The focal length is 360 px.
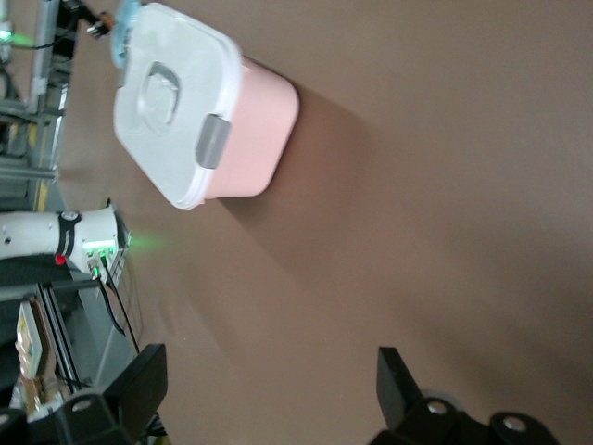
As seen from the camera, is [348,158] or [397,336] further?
[348,158]

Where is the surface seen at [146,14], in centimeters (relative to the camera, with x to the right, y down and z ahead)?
(-23.8, -32.9, 55.7)

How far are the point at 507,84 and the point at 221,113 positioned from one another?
12.36 inches

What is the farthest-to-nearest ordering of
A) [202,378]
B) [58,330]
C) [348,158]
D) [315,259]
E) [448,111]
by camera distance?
[58,330] → [202,378] → [315,259] → [348,158] → [448,111]

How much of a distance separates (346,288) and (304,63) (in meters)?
0.341

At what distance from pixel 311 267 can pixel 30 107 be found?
2.069m

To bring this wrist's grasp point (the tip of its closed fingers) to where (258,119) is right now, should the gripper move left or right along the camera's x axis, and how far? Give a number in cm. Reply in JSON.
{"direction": "left", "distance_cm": 4.3}

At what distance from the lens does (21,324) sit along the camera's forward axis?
5.615ft

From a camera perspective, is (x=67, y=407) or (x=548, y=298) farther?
(x=548, y=298)

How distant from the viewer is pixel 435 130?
0.408m

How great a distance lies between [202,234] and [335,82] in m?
0.405

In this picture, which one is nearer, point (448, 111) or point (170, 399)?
point (448, 111)

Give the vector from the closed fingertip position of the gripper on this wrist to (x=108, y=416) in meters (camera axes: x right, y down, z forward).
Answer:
(-0.045, -0.003, -0.059)

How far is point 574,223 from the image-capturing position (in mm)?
322

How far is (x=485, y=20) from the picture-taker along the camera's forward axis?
1.221 ft

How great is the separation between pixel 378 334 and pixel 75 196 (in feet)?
4.207

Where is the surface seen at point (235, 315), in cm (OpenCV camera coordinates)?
(-11.6, 16.8, 66.0)

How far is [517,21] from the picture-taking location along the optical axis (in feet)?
1.154

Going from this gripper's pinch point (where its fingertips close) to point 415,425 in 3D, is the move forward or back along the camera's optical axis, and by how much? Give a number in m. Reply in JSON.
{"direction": "back", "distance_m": 0.067}

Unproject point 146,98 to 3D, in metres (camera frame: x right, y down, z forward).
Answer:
(-0.239, -0.197, 0.560)

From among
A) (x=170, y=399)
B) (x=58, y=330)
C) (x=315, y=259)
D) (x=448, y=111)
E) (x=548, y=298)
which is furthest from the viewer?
(x=58, y=330)

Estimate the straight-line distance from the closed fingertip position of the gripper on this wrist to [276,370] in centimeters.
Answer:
46.0

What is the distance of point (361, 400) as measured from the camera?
1.563ft

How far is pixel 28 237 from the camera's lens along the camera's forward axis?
880 mm

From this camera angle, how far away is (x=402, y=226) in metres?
0.436

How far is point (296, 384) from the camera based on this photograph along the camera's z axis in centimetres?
55.7

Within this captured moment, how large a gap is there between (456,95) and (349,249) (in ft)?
0.741
